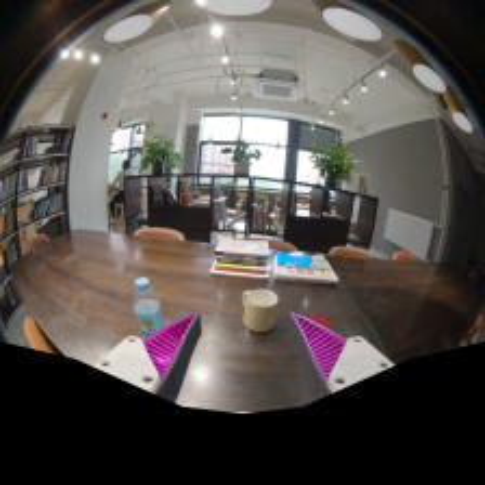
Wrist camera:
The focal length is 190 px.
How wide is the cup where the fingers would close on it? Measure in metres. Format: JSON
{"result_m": 0.083}
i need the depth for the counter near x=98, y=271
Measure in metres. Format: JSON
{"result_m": 0.642}
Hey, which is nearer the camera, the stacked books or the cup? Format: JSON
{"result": "cup"}
